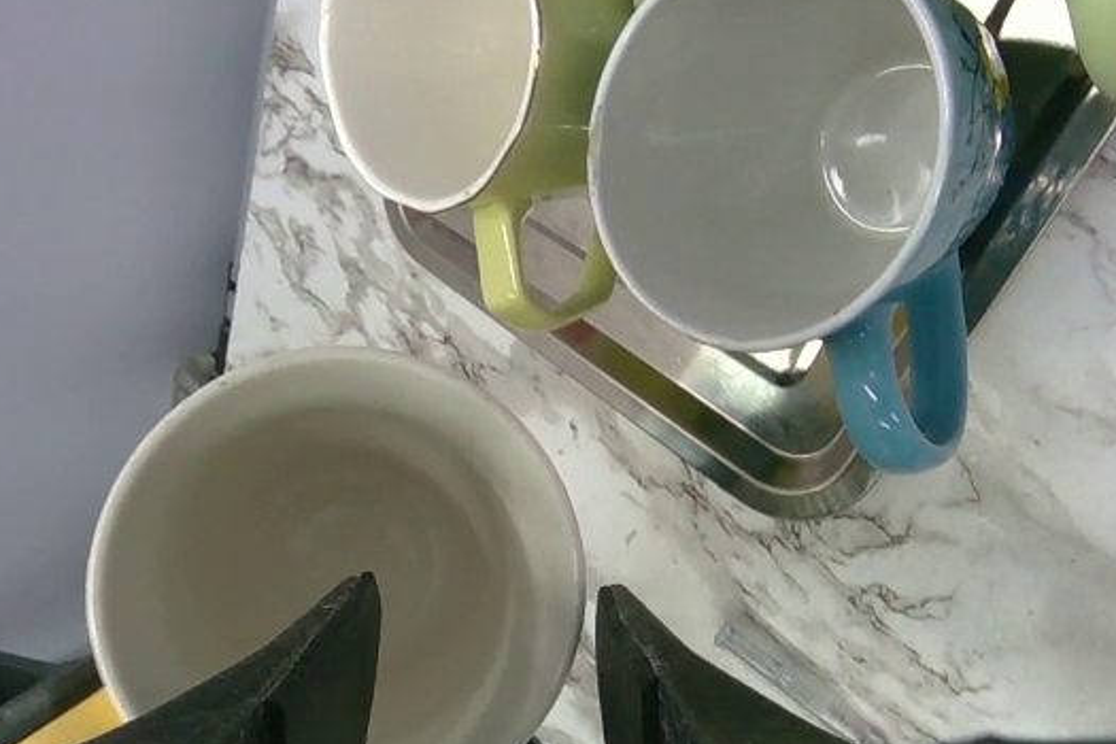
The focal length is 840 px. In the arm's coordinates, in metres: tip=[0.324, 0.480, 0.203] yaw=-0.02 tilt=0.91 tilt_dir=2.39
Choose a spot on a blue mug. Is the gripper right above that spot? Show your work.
Blue mug: at (800, 130)
Where the gripper would land: (499, 590)
Offset right in the picture ≈ -0.025 m, ignoring height (the point only appears right of the landing spot because of the viewpoint)
Offset up in the picture ≈ 0.089 m
Picture right, in the arm's axes = (cos(yaw), sin(yaw)) = (cos(-0.02), sin(-0.02)) = (1.000, -0.020)
Picture up, in the arm's axes = (-sin(yaw), cos(yaw)) = (0.020, 1.000)
Move = offset right * picture right + offset up * picture up = -0.025 * (1.000, -0.020) + 0.089 * (0.020, 1.000) = (-0.023, 0.089) m
Goal = tip + move = (0.324, 0.480) + (-0.023, 0.089) = (0.301, 0.569) m
Distance to move = sqrt((-0.023)^2 + 0.089^2) = 0.092 m
Lined up (within 0.02 m)? 0.092 >= 0.02, so no
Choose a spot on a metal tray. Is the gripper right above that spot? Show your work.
Metal tray: at (753, 419)
Where the gripper would land: (499, 590)
Offset right in the picture ≈ -0.045 m, ignoring height (the point only appears right of the landing spot because of the viewpoint)
Offset up in the picture ≈ -0.007 m, ignoring height (the point only appears above the landing spot because of the viewpoint)
Picture right, in the arm's axes = (cos(yaw), sin(yaw)) = (cos(-0.02), sin(-0.02)) = (1.000, -0.020)
Picture up, in the arm's axes = (-sin(yaw), cos(yaw)) = (0.020, 1.000)
Move = offset right * picture right + offset up * picture up = -0.045 * (1.000, -0.020) + (-0.007) * (0.020, 1.000) = (-0.045, -0.006) m
Goal = tip + move = (0.324, 0.480) + (-0.045, -0.006) = (0.279, 0.474) m
Distance to move = sqrt((-0.045)^2 + (-0.006)^2) = 0.045 m
Lined up (within 0.02 m)? 0.045 >= 0.02, so no
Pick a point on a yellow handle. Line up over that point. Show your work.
Yellow handle: at (498, 217)
Where the gripper would land: (499, 590)
Offset right in the picture ≈ -0.070 m
Offset up in the picture ≈ 0.065 m
Picture right, in the arm's axes = (cos(yaw), sin(yaw)) = (cos(-0.02), sin(-0.02)) = (1.000, -0.020)
Picture up, in the arm's axes = (-sin(yaw), cos(yaw)) = (0.020, 1.000)
Move = offset right * picture right + offset up * picture up = -0.070 * (1.000, -0.020) + 0.065 * (0.020, 1.000) = (-0.069, 0.066) m
Goal = tip + move = (0.324, 0.480) + (-0.069, 0.066) = (0.255, 0.546) m
Distance to move = sqrt((-0.069)^2 + 0.066^2) = 0.095 m
Lined up before the move (within 0.02 m)? 0.095 >= 0.02, so no
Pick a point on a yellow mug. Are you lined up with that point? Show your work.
Yellow mug: at (460, 77)
Where the gripper would land: (499, 590)
Offset right in the picture ≈ -0.096 m
Offset up in the picture ≈ 0.104 m
Picture right, in the arm's axes = (cos(yaw), sin(yaw)) = (cos(-0.02), sin(-0.02)) = (1.000, -0.020)
Picture up, in the arm's axes = (-sin(yaw), cos(yaw)) = (0.020, 1.000)
Move = offset right * picture right + offset up * picture up = -0.096 * (1.000, -0.020) + 0.104 * (0.020, 1.000) = (-0.094, 0.106) m
Goal = tip + move = (0.324, 0.480) + (-0.094, 0.106) = (0.230, 0.586) m
Distance to move = sqrt((-0.094)^2 + 0.106^2) = 0.142 m
Lined up (within 0.02 m)? 0.142 >= 0.02, so no
